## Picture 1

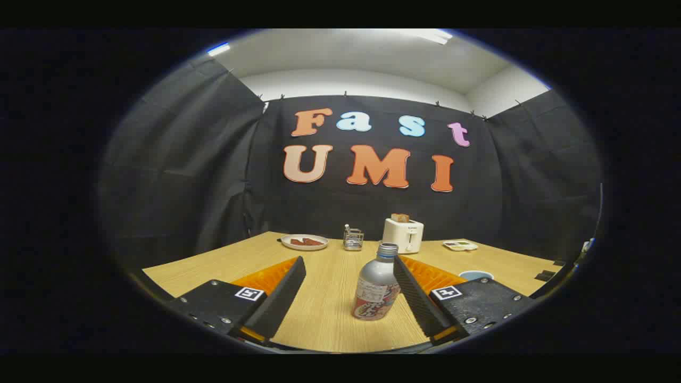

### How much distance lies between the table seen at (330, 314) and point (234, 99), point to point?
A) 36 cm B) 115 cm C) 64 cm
B) 115 cm

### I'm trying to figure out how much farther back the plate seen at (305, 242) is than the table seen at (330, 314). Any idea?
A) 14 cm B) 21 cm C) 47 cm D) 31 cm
C) 47 cm

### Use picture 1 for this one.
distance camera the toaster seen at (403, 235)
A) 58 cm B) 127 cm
A) 58 cm

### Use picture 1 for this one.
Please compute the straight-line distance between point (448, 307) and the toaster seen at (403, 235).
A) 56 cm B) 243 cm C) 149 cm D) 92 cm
A) 56 cm

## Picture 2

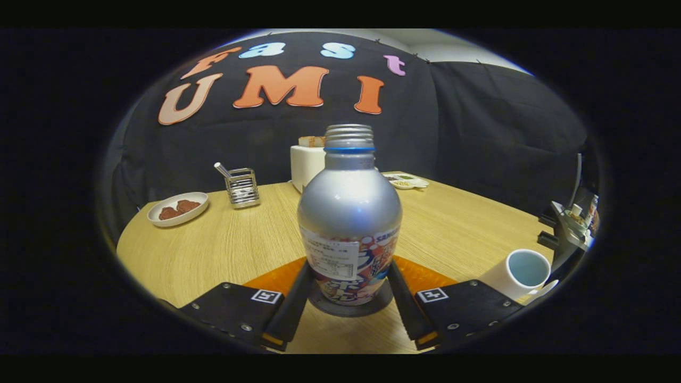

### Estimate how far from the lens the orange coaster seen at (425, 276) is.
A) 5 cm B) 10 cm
B) 10 cm

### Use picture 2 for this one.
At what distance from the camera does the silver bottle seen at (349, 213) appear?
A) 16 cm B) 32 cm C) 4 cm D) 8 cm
D) 8 cm

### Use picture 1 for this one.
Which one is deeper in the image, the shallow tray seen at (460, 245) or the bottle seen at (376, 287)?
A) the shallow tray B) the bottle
A) the shallow tray

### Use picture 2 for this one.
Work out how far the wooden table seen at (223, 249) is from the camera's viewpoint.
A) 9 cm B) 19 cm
B) 19 cm

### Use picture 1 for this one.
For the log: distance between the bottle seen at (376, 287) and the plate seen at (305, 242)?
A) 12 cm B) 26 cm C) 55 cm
C) 55 cm

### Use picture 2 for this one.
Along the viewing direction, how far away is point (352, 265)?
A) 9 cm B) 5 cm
A) 9 cm

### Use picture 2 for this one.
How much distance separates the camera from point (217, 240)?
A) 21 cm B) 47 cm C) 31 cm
A) 21 cm

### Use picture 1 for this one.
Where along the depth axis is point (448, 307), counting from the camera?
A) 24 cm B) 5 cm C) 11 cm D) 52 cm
B) 5 cm

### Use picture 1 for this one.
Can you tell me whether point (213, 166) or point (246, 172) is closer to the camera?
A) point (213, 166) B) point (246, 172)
A) point (213, 166)

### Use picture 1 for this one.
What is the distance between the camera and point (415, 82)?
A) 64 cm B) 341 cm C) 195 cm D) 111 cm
D) 111 cm

